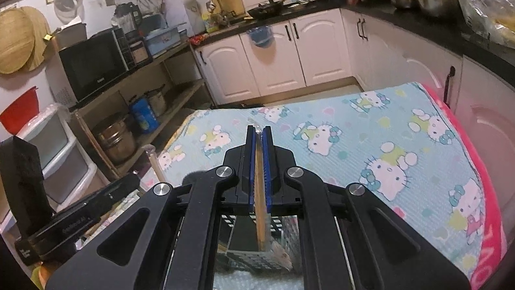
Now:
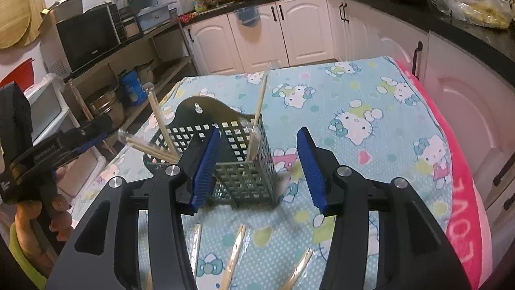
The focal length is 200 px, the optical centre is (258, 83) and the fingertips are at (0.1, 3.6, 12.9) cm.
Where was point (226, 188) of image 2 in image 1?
[243, 262]
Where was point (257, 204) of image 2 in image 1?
[279, 273]
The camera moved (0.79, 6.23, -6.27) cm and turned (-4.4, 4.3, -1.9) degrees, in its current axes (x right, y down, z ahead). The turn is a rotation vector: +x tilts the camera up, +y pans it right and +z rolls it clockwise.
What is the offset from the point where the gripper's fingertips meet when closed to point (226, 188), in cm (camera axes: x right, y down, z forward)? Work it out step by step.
In image 1: (243, 262)
Lens distortion: too large to triangulate
Depth by eye ≈ 24.7 cm
Right of the camera ≈ -4.4 cm
Down from the camera ≈ 14.6 cm
From the fingertips = (right, down, depth) − fingertips = (-4.4, 14.6, 24.7) − (0.1, 3.6, 12.9) = (-4.5, 11.0, 11.8) cm
Between the fingers? no
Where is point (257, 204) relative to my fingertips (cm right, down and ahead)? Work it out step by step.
In image 1: (279, 273)
Lens distortion: too large to triangulate
Depth by eye ≈ 26.1 cm
Right of the camera ≈ -0.1 cm
Down from the camera ≈ 18.2 cm
From the fingertips = (right, down, depth) − fingertips = (-0.1, 18.2, 26.1) − (0.1, 3.6, 12.9) = (-0.2, 14.6, 13.2) cm
Between the fingers? no
